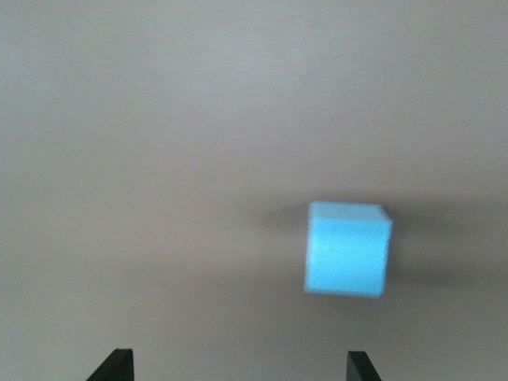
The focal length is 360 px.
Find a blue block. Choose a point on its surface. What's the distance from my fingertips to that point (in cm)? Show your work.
Where the fingertips would meet: pixel (241, 357), depth ≈ 16.4 cm
Blue block: pixel (349, 232), depth ≈ 25.4 cm
Ahead = object depth − fingertip depth = 25.4 − 16.4 = 9.0 cm
Right of the fingertips ≈ 7.0 cm
Down from the fingertips ≈ -5.4 cm
Straight-line distance = √(ahead² + right² + down²) = √(9.0² + 7.0² + (-5.4)²) = 12.6 cm
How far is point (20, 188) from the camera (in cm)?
37.0
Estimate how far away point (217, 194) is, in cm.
34.4
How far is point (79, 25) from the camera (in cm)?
31.4
